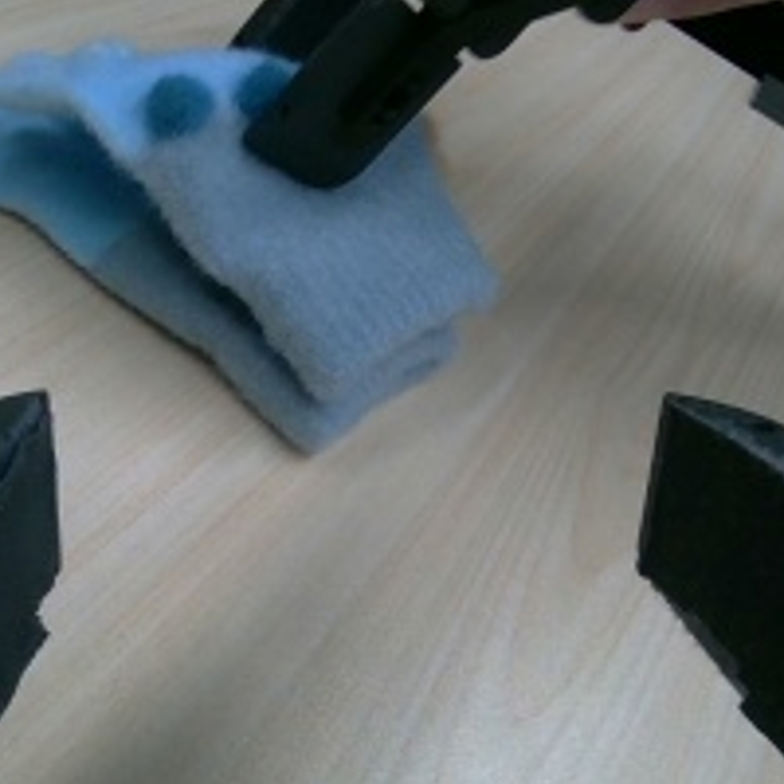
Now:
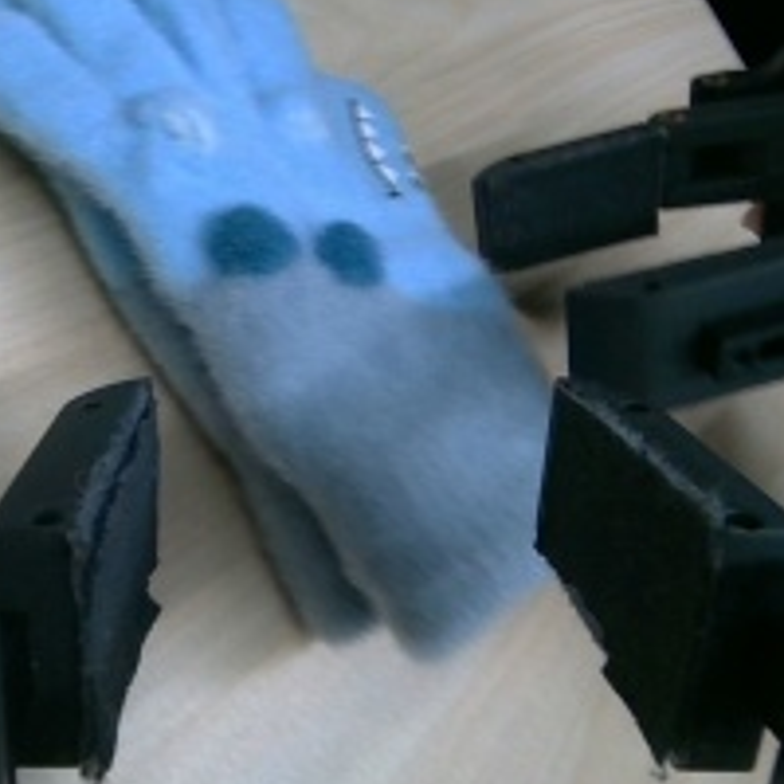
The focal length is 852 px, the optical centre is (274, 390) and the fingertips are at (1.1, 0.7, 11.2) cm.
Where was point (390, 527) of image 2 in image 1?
[294, 311]
